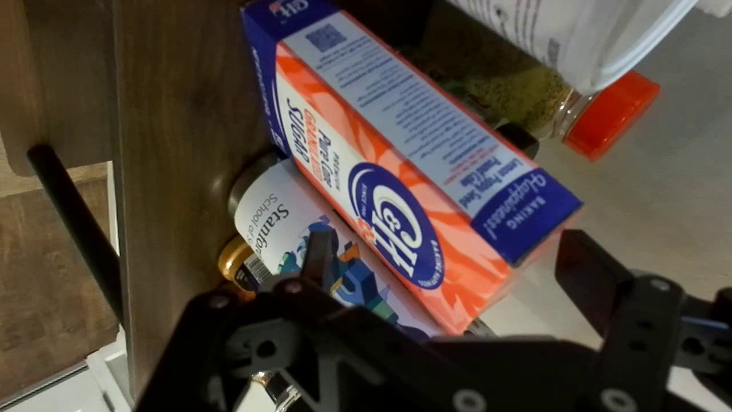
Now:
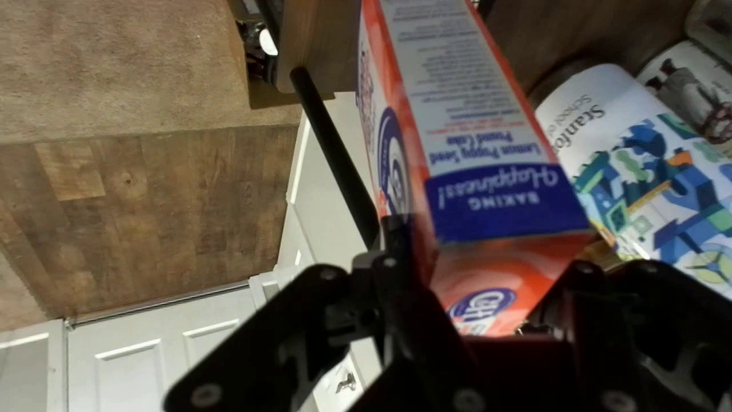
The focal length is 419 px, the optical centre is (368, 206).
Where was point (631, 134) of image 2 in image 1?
[310, 233]
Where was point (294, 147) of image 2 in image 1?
[107, 202]
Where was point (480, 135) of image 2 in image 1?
moved
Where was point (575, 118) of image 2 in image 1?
[266, 218]
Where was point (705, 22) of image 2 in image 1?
hidden
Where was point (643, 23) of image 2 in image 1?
hidden
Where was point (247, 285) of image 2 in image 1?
[85, 366]
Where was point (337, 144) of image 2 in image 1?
[95, 232]
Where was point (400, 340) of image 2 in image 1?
on the gripper
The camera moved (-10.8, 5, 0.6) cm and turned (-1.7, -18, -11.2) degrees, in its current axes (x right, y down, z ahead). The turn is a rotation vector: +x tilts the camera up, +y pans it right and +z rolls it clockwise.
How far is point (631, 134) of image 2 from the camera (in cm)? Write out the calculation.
Same point in image 1: (310, 233)
Lens distortion: small
Without the rotation = (310, 233) rotated by (1.7, 18, 11.2) degrees = (439, 222)
Disparity in x = 439 - 631 = -192 px
Pixels from centre = 439 - 368 = 71 px
Depth = (focal length * move right - pixels from centre * move ahead) / disparity = (419 * (-10.8) - 71 * 0.6) / (-192) = (-4525.2 - 42.6) / (-192) = -4567.8 / (-192) = 23.8 cm
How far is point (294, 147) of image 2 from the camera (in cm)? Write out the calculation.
Same point in image 1: (107, 202)
Lens distortion: small
Without the rotation = (107, 202) rotated by (1.7, 18, 11.2) degrees = (269, 158)
Disparity in x = 269 - 294 = -25 px
Pixels from centre = 269 - 368 = -99 px
Depth = (focal length * move right - pixels from centre * move ahead) / disparity = (419 * (-10.8) - (-99) * 0.6) / (-25) = (-4525.2 - (-59.4)) / (-25) = -4465.8 / (-25) = 178.6 cm
